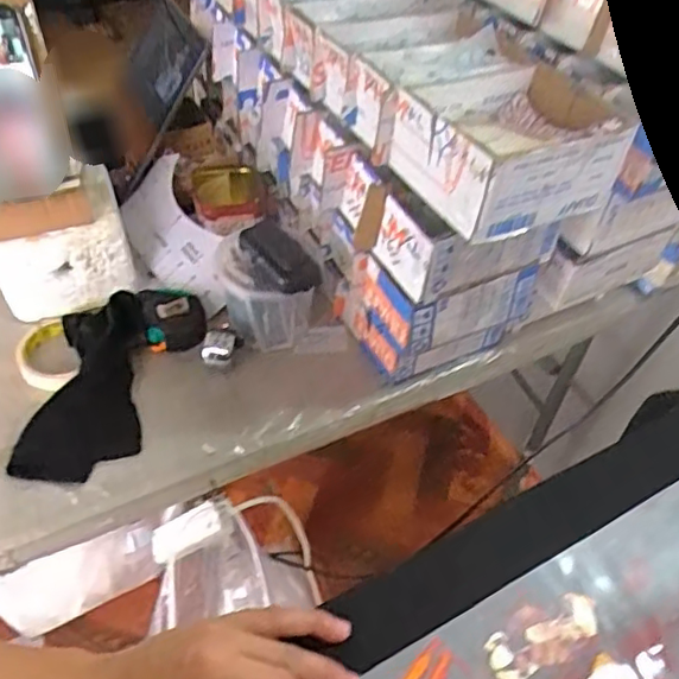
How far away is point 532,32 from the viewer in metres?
0.659

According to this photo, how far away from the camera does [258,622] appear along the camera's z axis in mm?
436

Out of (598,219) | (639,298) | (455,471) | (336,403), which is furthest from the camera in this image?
(455,471)

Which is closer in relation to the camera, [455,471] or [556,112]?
[556,112]

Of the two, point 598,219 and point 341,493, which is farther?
point 341,493

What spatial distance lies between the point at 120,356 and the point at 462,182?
0.434 meters

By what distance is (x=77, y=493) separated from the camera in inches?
26.26

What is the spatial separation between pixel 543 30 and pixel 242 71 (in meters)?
0.385

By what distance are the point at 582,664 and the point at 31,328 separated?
668 mm

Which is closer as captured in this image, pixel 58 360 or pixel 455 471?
pixel 58 360

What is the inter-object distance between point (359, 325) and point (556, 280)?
0.738 ft

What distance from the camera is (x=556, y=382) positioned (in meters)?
1.179

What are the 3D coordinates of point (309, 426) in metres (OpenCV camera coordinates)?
(-0.033, 0.094, 0.742)

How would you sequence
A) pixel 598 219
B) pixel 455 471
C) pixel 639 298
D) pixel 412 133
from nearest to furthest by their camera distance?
1. pixel 412 133
2. pixel 598 219
3. pixel 639 298
4. pixel 455 471

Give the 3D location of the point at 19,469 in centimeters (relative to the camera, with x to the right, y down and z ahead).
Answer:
(-30.9, 12.5, 66.7)

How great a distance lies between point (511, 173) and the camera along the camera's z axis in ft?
1.694

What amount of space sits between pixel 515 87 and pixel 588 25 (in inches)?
3.05

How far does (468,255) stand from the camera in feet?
2.014

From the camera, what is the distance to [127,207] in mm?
950

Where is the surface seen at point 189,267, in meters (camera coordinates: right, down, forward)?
(-0.186, -0.089, 0.856)

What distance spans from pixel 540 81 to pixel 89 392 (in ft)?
1.795

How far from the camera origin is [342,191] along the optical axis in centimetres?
70.8

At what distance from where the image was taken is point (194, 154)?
1.034 m
